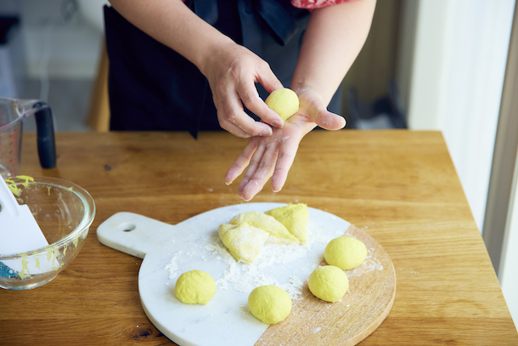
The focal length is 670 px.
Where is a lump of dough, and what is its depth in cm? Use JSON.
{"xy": [267, 226], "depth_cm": 86.9}
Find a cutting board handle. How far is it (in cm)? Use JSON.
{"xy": [132, 233], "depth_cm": 88.1}
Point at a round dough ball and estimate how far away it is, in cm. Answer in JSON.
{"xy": [269, 303], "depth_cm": 73.8}
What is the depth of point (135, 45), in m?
1.101
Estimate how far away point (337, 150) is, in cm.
110.4
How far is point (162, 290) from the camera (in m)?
0.794
